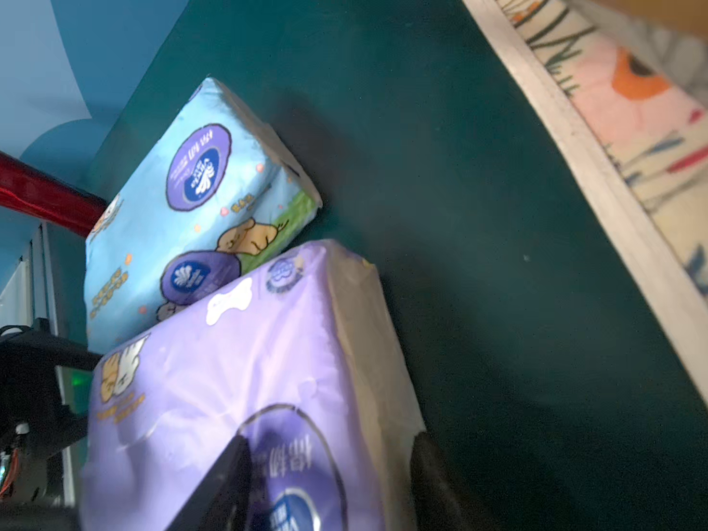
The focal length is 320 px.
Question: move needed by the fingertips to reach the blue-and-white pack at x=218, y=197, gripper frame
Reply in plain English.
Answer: 0.049 m left, 0.052 m up and 0.089 m forward to get there.

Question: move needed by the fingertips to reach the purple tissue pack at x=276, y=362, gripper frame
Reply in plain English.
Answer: 0.014 m left, 0.026 m up and 0.011 m forward to get there.

